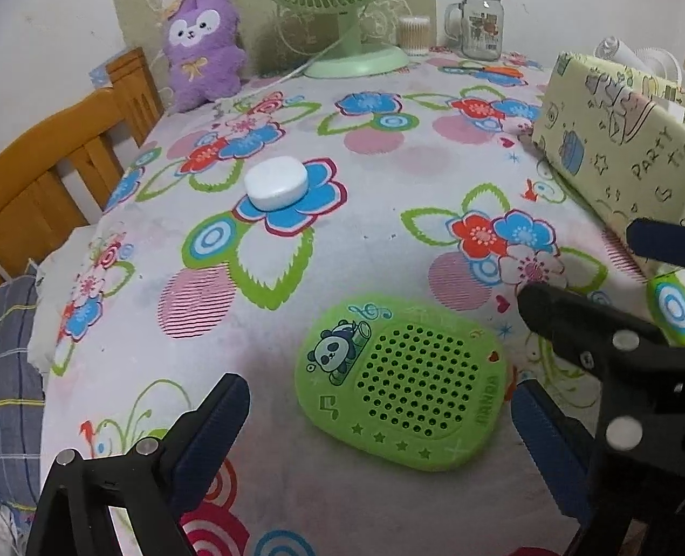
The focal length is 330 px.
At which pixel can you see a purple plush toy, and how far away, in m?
(201, 48), 0.384 m

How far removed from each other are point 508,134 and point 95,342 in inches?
14.96

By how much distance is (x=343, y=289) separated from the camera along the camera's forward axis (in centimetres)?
17.6

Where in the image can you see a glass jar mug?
[482,23]

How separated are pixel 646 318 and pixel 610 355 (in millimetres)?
134

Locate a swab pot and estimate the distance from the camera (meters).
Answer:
(413,34), 0.454 meters

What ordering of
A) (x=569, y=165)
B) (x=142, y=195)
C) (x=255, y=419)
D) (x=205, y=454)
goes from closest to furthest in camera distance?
(x=205, y=454)
(x=255, y=419)
(x=569, y=165)
(x=142, y=195)

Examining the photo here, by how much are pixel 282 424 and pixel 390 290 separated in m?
0.085

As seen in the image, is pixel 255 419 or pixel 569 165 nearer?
pixel 255 419

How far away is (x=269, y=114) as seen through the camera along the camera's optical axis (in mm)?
359

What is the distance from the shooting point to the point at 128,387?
15.5 cm

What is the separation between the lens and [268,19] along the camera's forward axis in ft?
1.475

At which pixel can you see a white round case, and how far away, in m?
[274,185], 0.221 m

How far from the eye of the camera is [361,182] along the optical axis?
23.5 cm

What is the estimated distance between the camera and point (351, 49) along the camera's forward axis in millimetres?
429

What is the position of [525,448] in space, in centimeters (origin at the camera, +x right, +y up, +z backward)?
(7.3, -7.1, -10.8)

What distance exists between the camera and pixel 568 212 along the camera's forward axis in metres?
0.189

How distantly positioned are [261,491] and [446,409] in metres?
0.085

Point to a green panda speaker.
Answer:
(402, 382)

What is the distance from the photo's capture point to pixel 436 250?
18.2 cm

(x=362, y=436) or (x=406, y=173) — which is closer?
(x=362, y=436)

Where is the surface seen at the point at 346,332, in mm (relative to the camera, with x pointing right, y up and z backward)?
(1, -25, -149)

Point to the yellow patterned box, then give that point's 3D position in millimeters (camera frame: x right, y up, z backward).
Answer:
(644, 150), at (166, 75, -117)
